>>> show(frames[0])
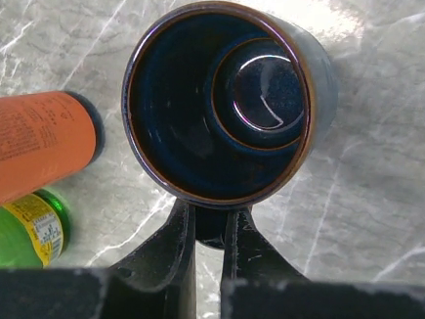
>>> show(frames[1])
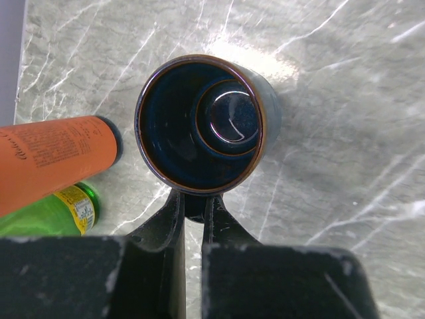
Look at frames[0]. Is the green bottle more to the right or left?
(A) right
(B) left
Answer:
(B) left
